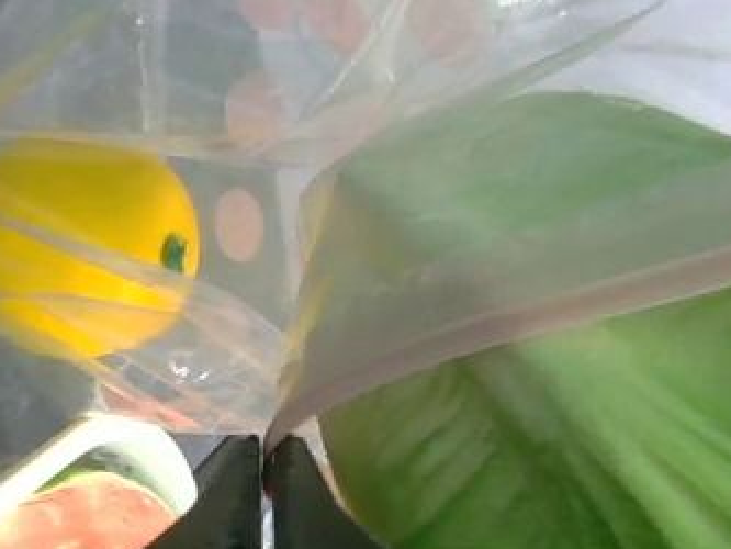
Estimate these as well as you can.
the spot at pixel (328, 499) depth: 112 mm.
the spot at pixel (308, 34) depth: 561 mm.
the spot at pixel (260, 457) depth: 133 mm.
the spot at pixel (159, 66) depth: 476 mm.
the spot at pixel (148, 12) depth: 480 mm.
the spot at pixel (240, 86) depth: 517 mm.
